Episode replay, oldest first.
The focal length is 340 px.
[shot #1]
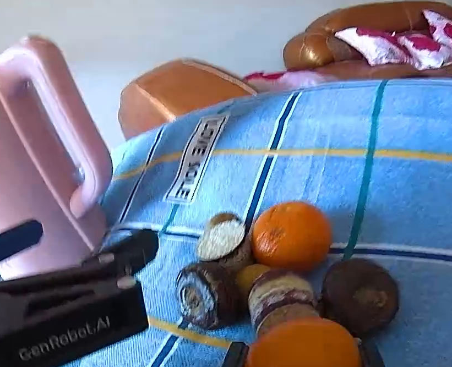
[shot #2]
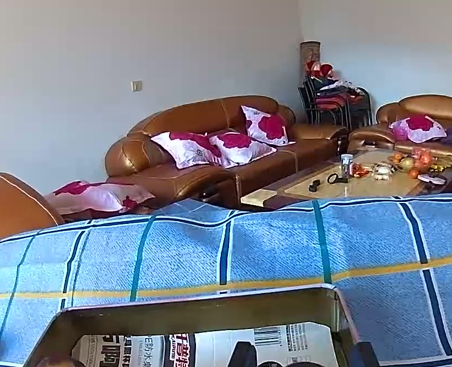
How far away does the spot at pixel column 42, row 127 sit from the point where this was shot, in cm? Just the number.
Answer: 213.4
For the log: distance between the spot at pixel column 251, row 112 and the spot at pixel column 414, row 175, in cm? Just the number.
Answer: 182.4
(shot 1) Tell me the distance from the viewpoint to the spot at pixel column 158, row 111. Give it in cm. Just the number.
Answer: 107.6
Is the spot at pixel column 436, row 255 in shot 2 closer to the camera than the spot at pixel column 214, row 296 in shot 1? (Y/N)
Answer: N
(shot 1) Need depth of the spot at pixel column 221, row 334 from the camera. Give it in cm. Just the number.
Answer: 16.8
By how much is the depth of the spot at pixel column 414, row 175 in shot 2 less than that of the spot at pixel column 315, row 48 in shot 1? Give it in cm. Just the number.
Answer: 57.1
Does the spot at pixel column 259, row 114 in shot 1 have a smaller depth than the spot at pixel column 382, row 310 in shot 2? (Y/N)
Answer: N
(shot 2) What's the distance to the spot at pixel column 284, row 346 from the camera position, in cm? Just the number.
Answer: 20.3
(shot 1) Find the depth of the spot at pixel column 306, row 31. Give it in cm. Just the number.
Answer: 229.8
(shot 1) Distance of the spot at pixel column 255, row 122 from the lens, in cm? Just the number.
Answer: 30.1
